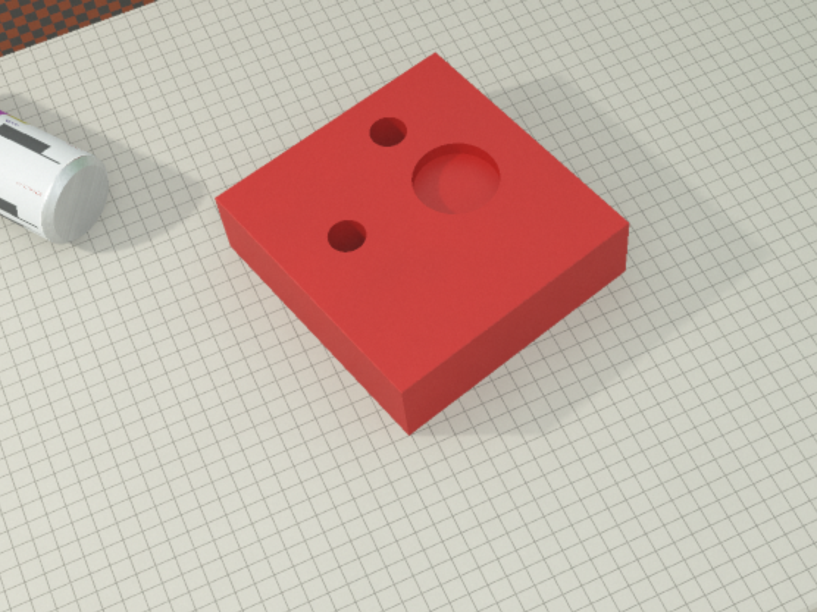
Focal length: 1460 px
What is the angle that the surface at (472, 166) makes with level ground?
about 0°
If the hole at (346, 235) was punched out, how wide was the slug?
about 2.1 centimeters
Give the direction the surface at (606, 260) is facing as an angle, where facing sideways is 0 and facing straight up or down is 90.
about 0°
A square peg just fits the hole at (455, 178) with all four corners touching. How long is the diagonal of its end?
about 4.8 centimeters
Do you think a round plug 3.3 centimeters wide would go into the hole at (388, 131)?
no
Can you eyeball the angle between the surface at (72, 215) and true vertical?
about 0°
